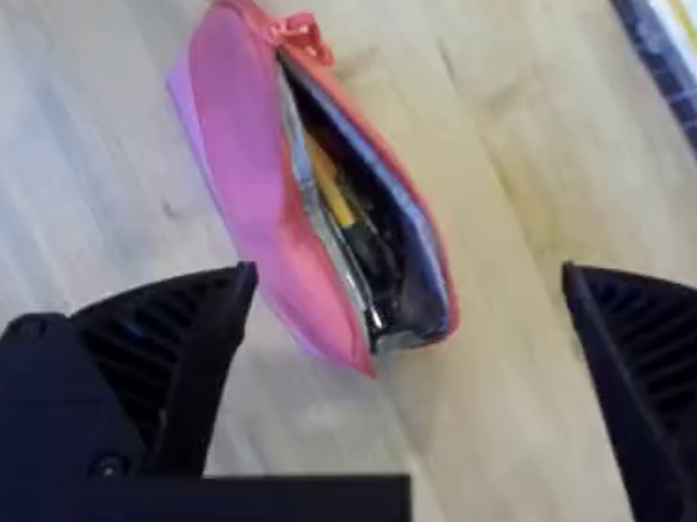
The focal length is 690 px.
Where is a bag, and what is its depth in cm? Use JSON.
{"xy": [312, 192], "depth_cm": 35.0}
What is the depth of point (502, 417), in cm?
47.2
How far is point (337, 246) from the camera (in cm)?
37.8
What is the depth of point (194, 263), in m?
0.414
